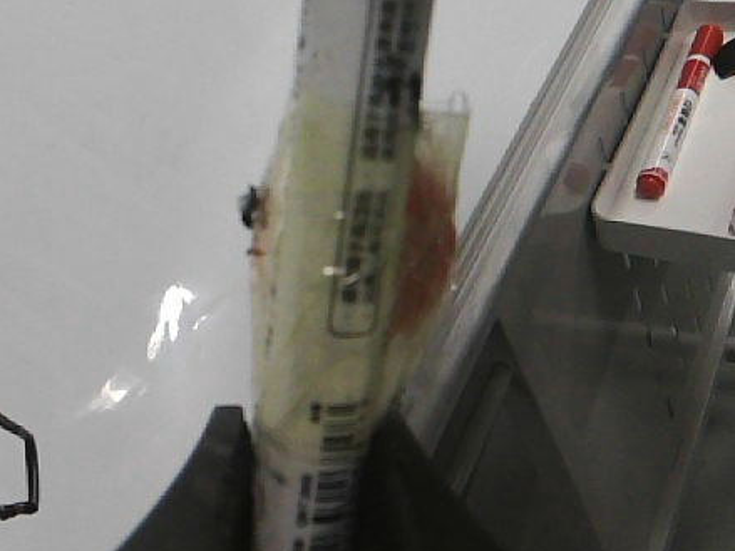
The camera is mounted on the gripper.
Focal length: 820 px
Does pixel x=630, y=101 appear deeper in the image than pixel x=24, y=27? Yes.
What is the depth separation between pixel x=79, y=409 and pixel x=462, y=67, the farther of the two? Just about 0.086 meters.
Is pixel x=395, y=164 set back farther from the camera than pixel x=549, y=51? No.
